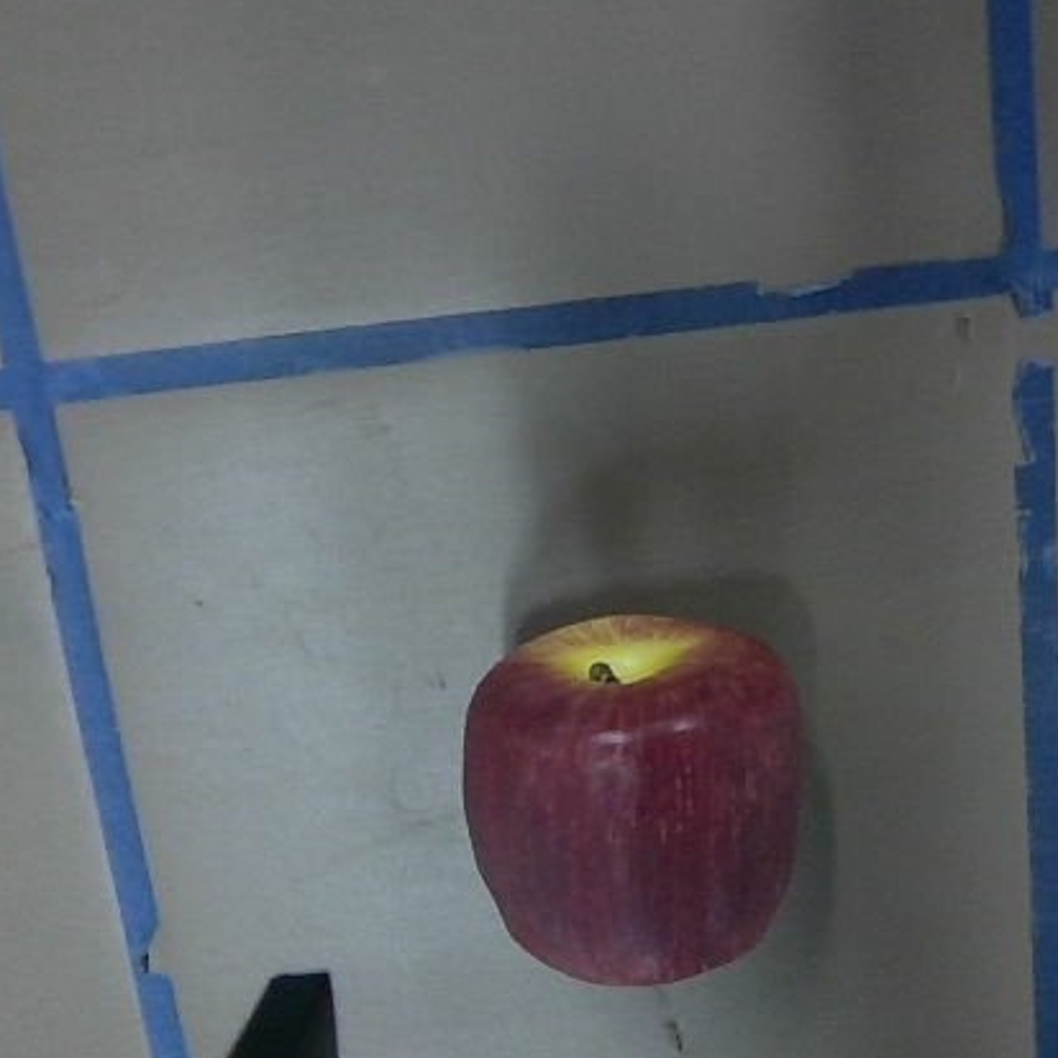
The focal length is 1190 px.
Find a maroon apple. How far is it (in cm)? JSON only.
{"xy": [634, 769], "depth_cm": 23.2}
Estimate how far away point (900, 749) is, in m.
0.307
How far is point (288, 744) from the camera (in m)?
0.307
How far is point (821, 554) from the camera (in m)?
0.295
